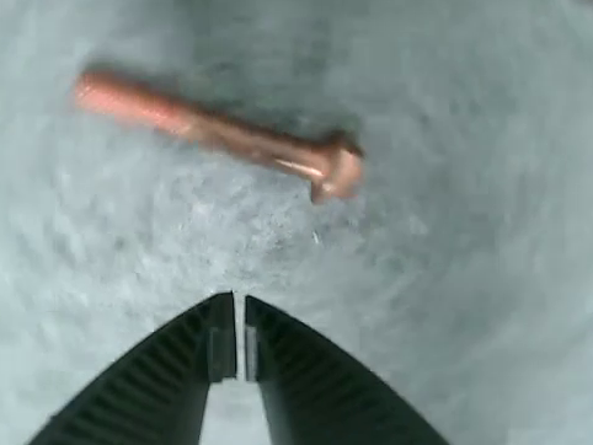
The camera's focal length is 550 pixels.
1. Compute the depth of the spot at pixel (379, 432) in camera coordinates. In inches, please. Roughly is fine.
3 inches or so.
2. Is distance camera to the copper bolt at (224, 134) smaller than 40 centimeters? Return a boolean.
true
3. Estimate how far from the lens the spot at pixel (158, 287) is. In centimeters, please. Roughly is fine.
Around 17 centimeters.
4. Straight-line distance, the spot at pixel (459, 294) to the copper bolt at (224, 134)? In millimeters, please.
I get 95 millimeters.
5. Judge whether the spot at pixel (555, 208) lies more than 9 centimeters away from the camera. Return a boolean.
true
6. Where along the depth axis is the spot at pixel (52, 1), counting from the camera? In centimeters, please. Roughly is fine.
I'd say 13 centimeters.
